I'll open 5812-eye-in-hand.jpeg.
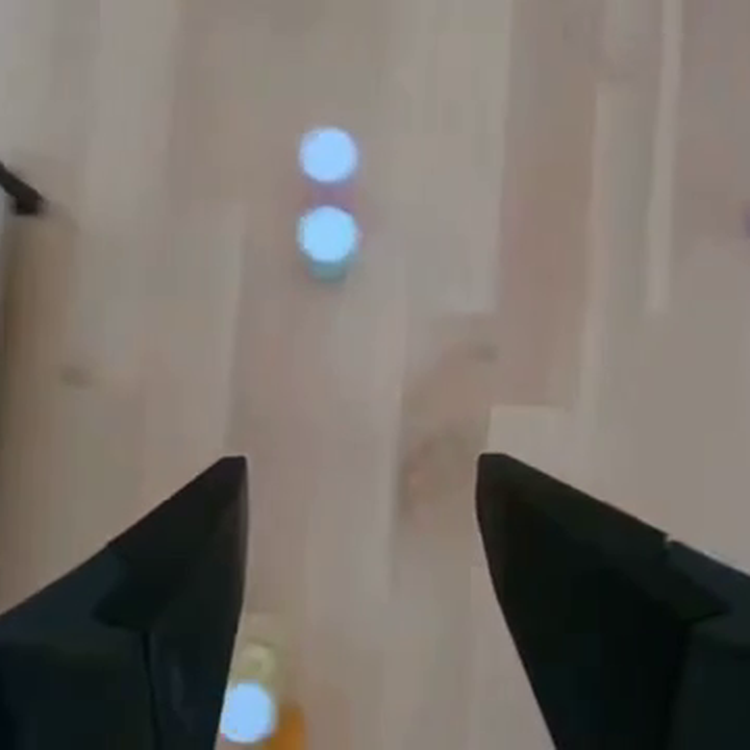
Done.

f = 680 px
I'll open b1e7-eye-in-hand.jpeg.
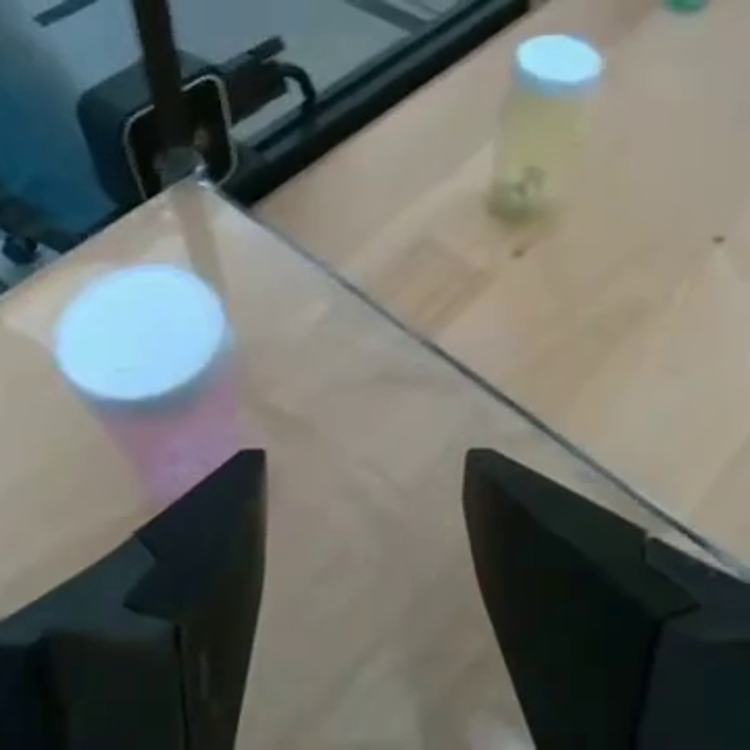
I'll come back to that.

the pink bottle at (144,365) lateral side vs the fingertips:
Left.
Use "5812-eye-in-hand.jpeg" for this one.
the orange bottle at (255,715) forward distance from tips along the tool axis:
132 millimetres.
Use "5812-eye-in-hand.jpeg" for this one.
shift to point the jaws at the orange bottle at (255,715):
Left by 30 millimetres, down by 194 millimetres.
